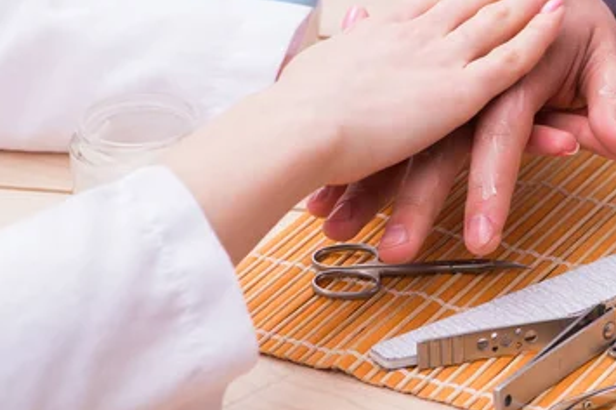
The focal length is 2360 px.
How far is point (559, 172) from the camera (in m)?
1.132
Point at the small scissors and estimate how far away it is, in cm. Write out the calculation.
Location: (382, 270)
Endpoints: (316, 271), (523, 264)
Span in pixels = sqrt((523 - 316)^2 + (271 - 264)^2) = 207 px
True span ≈ 9.2 cm
Depth = focal length * true span / span in pixels = 2360 * 9.2 / 207 = 104.9 cm
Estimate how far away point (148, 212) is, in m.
0.916
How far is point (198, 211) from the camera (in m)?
0.923
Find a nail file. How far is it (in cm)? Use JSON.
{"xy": [564, 292], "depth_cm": 102.5}
